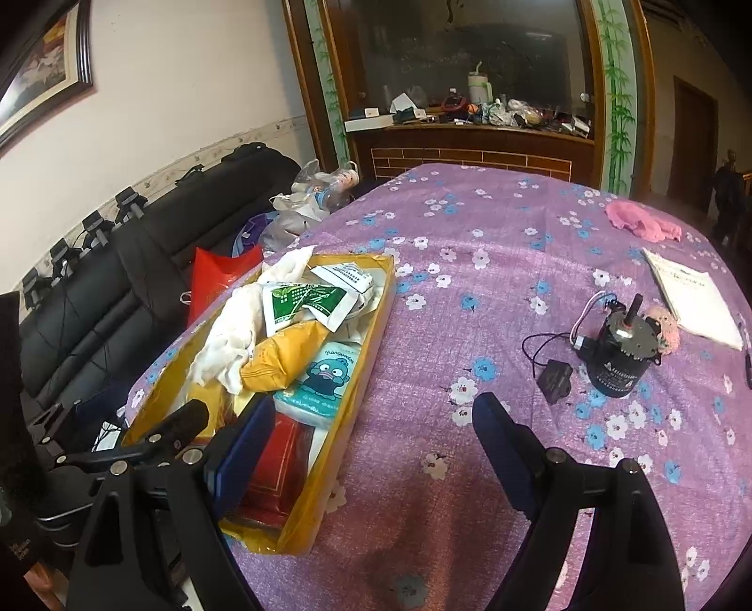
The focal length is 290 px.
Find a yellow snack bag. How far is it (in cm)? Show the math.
Location: (283, 355)
Opposite edges: (266, 339), (301, 372)
Apparent size = sqrt((301 - 266)^2 + (372 - 339)^2) = 48 px
Real size ≈ 3.4 cm
Depth = focal length * real size / apparent size = 290 * 3.4 / 48 = 20.5 cm
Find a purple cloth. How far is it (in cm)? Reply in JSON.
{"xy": [499, 255], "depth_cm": 32.6}
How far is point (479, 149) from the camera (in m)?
1.036
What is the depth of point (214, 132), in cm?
110.8
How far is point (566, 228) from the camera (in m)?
0.397
